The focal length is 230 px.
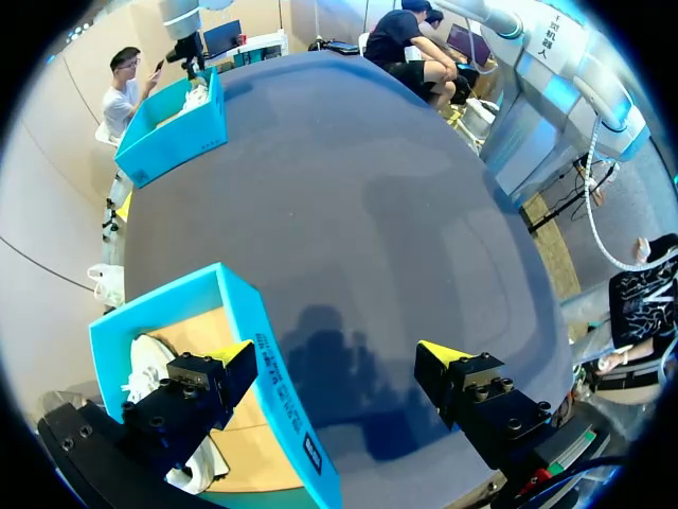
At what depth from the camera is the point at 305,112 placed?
1.721 ft

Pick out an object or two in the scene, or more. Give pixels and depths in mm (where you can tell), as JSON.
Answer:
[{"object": "box wall", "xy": [277, 392], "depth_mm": 219}, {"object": "sneaker", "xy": [149, 371]}]

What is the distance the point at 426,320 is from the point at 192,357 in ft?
1.15

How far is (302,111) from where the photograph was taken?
0.53m

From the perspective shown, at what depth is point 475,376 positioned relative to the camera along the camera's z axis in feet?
0.20

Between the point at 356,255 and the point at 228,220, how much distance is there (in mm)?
257

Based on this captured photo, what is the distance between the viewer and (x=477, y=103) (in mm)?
1212

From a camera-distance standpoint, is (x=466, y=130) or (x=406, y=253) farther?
(x=466, y=130)

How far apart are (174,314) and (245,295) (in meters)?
0.15

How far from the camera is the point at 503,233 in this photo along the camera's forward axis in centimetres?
41.7

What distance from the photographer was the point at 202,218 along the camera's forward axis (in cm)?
39.9

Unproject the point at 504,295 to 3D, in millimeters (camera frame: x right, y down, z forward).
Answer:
(349, 75, 366)

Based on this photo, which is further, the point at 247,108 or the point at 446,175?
the point at 247,108

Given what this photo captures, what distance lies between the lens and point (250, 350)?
108mm

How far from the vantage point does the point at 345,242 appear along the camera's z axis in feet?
1.28

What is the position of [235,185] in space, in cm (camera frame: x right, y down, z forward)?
(-21.8, -16.0, 42.9)

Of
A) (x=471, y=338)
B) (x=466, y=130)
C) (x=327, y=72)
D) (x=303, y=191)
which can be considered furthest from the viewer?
(x=466, y=130)

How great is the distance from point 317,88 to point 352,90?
0.381 ft
